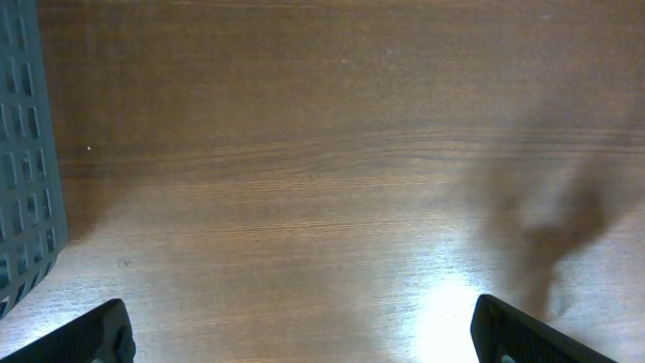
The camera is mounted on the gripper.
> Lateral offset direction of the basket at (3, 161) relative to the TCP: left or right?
left
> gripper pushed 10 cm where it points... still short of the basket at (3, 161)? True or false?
true
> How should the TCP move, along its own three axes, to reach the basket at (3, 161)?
23.3 cm to the left, 2.2 cm down, 17.9 cm forward
